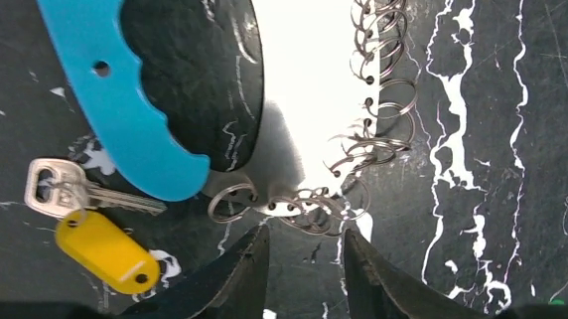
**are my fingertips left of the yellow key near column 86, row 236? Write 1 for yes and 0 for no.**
0

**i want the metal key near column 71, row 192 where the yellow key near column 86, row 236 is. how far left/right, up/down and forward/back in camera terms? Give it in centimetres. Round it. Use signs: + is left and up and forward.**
[+0, -2, +0]

